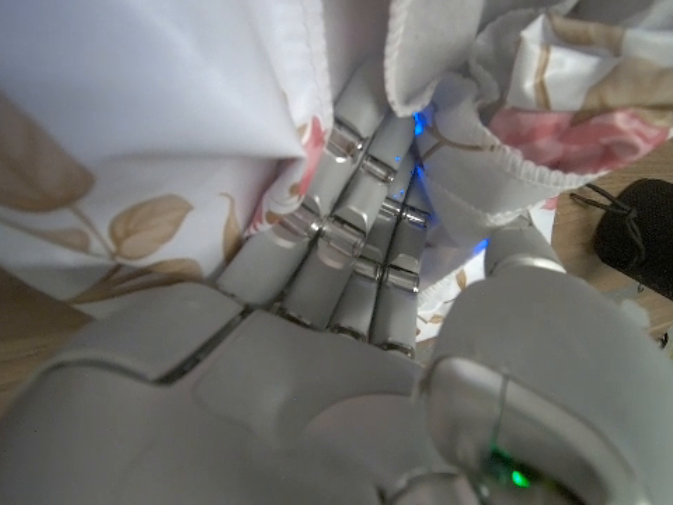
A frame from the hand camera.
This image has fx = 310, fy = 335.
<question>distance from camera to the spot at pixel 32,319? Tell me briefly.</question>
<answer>Close to 0.142 metres.</answer>
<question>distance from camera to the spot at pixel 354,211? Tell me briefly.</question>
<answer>Close to 0.101 metres.</answer>
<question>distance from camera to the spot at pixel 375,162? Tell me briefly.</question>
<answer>Close to 0.105 metres.</answer>
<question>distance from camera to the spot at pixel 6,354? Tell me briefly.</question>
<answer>Close to 0.146 metres.</answer>
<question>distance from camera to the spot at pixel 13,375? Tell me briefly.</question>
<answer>Close to 0.150 metres.</answer>
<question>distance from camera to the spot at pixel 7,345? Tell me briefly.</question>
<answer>Close to 0.145 metres.</answer>
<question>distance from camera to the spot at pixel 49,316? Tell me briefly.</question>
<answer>That's 0.144 metres.</answer>
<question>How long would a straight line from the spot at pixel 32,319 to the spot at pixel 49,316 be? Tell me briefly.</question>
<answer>About 0.006 metres.</answer>
